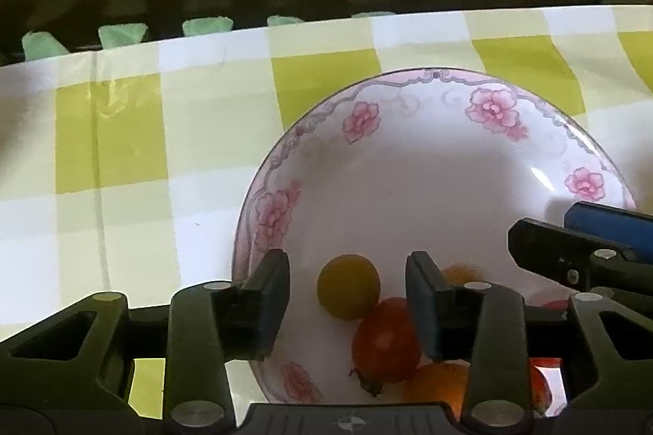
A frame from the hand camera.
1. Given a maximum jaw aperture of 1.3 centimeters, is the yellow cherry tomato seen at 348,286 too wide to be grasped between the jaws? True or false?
true
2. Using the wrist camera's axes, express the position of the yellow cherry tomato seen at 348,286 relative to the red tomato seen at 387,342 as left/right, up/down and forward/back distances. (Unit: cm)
left 1.4 centimeters, up 1.9 centimeters, forward 0.9 centimeters
